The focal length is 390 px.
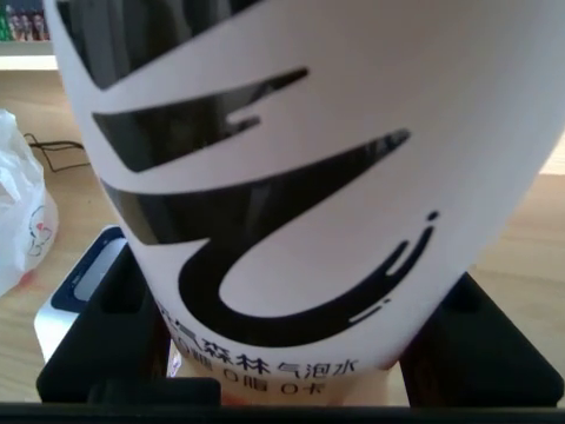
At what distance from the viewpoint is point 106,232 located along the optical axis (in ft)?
1.055

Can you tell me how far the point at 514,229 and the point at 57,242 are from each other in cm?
52.2

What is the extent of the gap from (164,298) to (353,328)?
0.113 ft

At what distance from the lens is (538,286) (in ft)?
1.234

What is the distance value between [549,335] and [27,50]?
684mm

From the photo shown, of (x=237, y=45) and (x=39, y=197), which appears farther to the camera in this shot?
(x=39, y=197)

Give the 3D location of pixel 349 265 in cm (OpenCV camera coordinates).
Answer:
(0.9, 0.8, 5.7)

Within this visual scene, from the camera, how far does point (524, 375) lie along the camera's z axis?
7.1 centimetres

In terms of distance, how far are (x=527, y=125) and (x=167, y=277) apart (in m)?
0.055

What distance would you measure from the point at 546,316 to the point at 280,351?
0.362m

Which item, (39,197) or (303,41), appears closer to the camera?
(303,41)

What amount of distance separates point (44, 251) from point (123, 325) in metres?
0.387

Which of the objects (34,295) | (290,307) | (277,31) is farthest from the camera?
(34,295)

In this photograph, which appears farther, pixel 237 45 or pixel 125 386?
pixel 125 386

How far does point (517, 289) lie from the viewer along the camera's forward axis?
1.221 feet

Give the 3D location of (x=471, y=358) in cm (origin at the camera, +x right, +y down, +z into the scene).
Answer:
(3.5, 2.7, 7.3)

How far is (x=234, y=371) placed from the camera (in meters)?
0.075

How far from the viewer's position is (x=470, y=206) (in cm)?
5.4

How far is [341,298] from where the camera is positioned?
61 mm

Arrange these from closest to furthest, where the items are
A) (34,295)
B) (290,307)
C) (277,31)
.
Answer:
1. (277,31)
2. (290,307)
3. (34,295)

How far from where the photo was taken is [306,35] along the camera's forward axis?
0.038 metres

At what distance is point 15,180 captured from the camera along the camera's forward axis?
1.364 ft

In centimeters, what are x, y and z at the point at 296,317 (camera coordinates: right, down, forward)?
(0.2, 1.7, 6.3)
